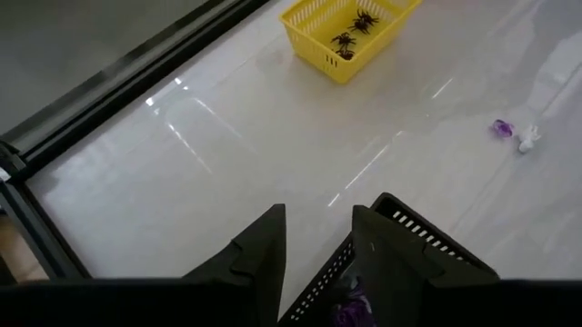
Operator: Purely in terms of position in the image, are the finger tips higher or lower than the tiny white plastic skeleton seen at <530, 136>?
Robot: In the image, the finger tips appear lower than the tiny white plastic skeleton seen at <530, 136>.
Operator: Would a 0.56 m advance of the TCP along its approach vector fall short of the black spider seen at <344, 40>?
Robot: No.
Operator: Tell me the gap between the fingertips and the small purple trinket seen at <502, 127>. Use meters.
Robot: 0.338 m from the fingertips.
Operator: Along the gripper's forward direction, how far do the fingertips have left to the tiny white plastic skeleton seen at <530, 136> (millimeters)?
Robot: Looks like 227 mm.
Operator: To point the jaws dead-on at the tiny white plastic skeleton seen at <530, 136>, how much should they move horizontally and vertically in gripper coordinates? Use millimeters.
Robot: Go 258 mm right and 26 mm down.
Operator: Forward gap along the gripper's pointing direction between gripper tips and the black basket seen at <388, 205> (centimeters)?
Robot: Approx. 14.2 cm.
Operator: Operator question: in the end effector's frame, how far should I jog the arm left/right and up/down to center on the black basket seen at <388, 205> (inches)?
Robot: Shift 3.0 in right and 2.7 in down.
